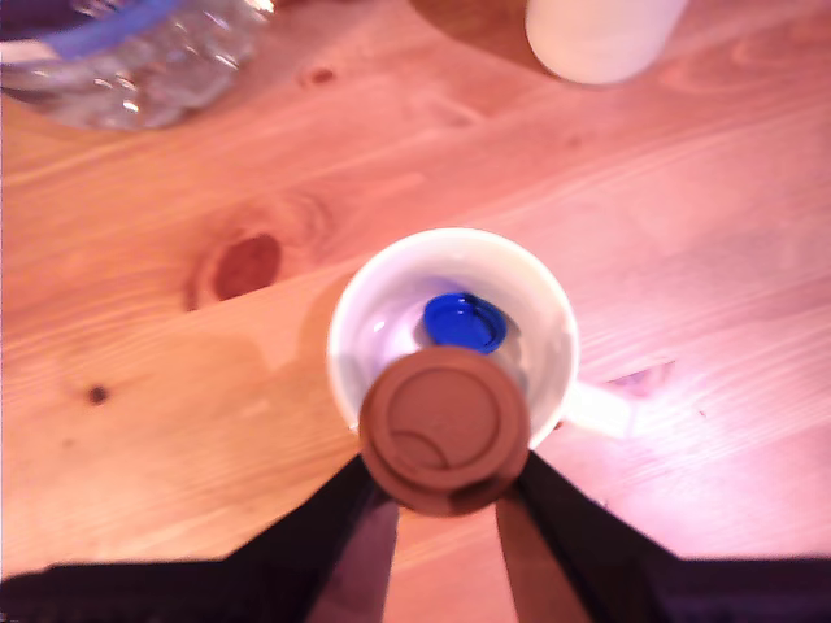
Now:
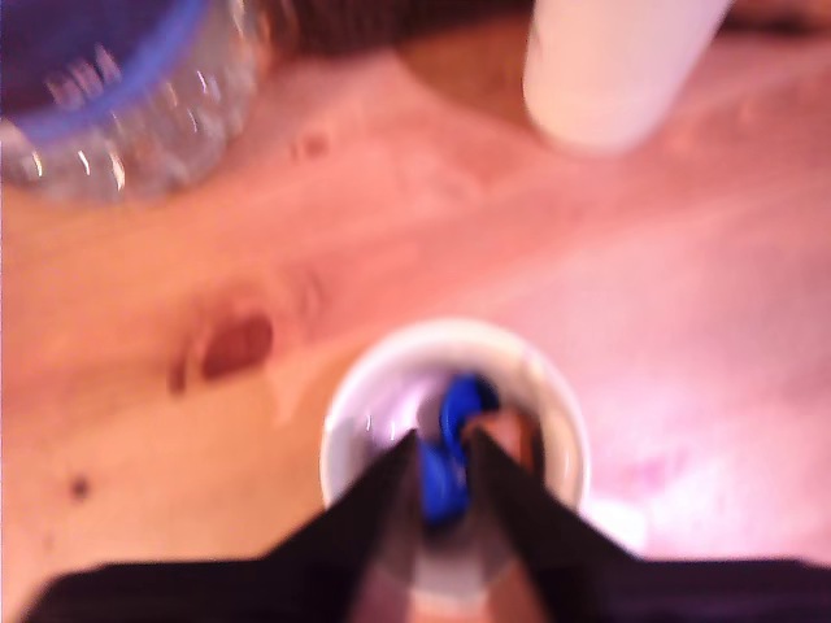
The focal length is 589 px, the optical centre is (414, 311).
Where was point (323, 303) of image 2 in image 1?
[330, 227]
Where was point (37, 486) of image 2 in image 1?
[55, 395]
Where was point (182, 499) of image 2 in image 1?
[196, 406]
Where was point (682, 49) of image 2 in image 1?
out of view
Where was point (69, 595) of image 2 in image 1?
on the gripper
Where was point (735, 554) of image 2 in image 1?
[712, 458]
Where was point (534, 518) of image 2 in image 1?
on the gripper
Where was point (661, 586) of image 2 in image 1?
on the gripper
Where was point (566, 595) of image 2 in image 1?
on the gripper
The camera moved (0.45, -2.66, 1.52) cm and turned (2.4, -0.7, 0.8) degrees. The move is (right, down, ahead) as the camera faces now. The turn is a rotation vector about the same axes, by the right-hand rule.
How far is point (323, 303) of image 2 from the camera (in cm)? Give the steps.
Same point in image 1: (330, 227)
Lens distortion: small
Without the rotation = (330, 227) rotated by (-2.4, 0.7, -0.8) degrees = (337, 253)
Shift in y = 253 - 303 = -50 px
Pixels from centre = 253 - 311 = -58 px
Depth = (focal length * move down - pixels from centre * move ahead) / shift = (589 * (-2.66) - (-58) * 1.52) / (-50) = (-1566.74 - (-88.16)) / (-50) = -1478.58 / (-50) = 29.6 cm
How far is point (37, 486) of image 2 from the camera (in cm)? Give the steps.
Same point in image 1: (55, 395)
Lens distortion: small
Without the rotation = (55, 395) rotated by (-2.4, 0.7, -0.8) degrees = (64, 425)
Shift in y = 425 - 486 = -61 px
Pixels from centre = 425 - 311 = 114 px
Depth = (focal length * move down - pixels from centre * move ahead) / shift = (589 * (-2.66) - 114 * 1.52) / (-61) = (-1566.74 - 173.28) / (-61) = -1740.02 / (-61) = 28.5 cm
